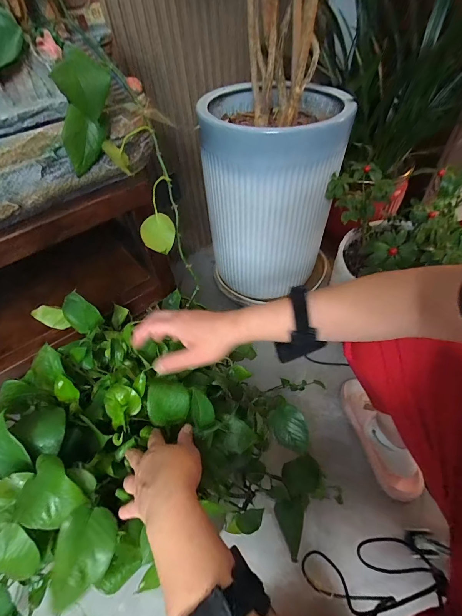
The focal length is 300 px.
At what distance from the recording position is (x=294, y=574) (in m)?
0.589

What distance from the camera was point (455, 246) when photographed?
592mm

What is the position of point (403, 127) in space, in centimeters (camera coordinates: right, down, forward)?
(48.4, -50.6, 83.8)

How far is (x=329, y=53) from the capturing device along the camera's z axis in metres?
0.894

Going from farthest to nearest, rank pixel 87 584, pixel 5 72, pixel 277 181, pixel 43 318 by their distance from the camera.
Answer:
pixel 277 181, pixel 43 318, pixel 5 72, pixel 87 584

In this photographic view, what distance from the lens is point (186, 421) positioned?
408 millimetres

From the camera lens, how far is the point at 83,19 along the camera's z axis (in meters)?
0.497

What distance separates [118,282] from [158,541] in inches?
25.54

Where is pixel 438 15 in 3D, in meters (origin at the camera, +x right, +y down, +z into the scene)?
(0.509, -0.718, 0.733)

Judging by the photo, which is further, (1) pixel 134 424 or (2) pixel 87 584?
(1) pixel 134 424

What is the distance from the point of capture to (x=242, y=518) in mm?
459

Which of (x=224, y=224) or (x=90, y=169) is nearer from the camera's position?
(x=90, y=169)

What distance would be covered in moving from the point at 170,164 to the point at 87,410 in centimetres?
81.7

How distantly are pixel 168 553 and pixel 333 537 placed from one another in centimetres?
50.3

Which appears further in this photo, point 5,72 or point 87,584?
point 5,72

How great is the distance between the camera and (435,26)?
2.498 feet

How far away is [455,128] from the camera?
951mm

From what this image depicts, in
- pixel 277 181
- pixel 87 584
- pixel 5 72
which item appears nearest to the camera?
pixel 87 584

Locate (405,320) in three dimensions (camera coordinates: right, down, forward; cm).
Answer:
(19.8, 1.5, 33.9)

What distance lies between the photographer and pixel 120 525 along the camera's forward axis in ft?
1.190

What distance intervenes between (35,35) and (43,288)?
0.481 metres

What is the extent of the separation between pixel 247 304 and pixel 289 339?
0.563 metres

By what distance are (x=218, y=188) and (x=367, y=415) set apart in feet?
2.079
